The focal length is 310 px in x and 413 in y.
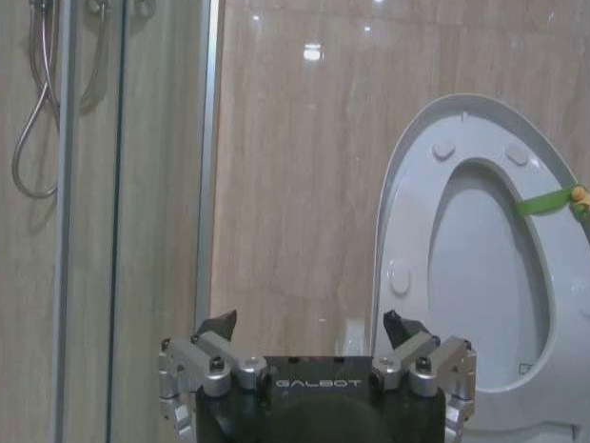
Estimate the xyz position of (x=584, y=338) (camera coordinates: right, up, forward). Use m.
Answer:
(0.463, -0.140, 0.481)

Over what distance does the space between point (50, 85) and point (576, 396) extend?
4.156ft

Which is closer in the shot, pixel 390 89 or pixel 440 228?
pixel 440 228

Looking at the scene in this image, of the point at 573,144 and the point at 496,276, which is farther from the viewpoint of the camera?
the point at 573,144

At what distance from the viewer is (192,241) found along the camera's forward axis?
2.717 ft

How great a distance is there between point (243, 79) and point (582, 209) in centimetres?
78.8

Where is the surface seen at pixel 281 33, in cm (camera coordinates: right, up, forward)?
(-4.1, 39.6, 86.3)

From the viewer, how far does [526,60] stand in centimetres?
82.6

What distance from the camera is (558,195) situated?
1.726 feet

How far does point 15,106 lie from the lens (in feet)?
2.88

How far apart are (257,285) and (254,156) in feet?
0.89

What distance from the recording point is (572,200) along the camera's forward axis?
0.52m

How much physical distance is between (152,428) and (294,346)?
14.55 inches

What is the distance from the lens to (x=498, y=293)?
1.864ft

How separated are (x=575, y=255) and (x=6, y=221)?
1.36 meters

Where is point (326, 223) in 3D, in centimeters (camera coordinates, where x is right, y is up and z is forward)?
(8.7, -0.3, 86.0)

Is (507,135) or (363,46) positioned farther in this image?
(363,46)

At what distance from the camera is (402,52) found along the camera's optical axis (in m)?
0.84

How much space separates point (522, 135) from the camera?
572mm

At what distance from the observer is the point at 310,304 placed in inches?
33.77

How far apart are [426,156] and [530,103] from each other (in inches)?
19.70
